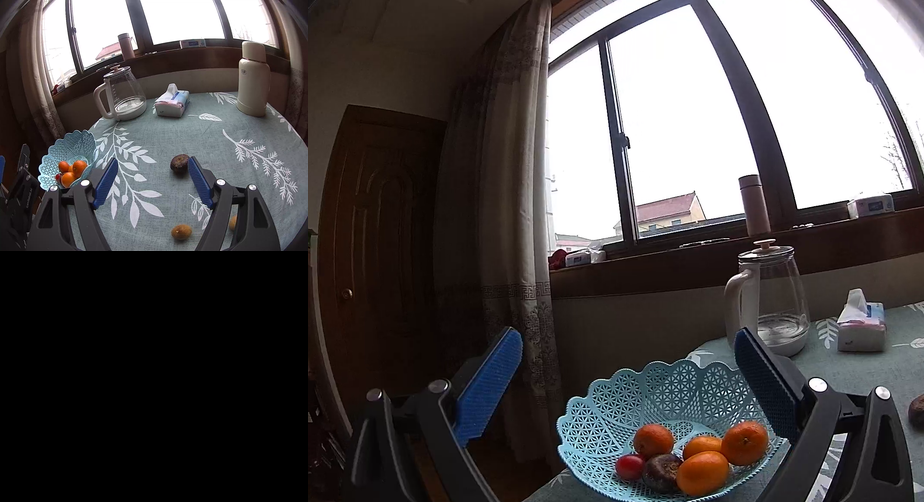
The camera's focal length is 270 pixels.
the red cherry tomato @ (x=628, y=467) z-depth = 0.18 m
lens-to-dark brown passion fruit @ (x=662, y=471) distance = 0.16 m
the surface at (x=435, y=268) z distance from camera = 1.24 m
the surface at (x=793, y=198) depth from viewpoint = 0.67 m
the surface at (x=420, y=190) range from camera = 1.30 m
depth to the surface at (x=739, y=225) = 0.75 m
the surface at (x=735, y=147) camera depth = 0.79 m
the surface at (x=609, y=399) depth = 0.28 m
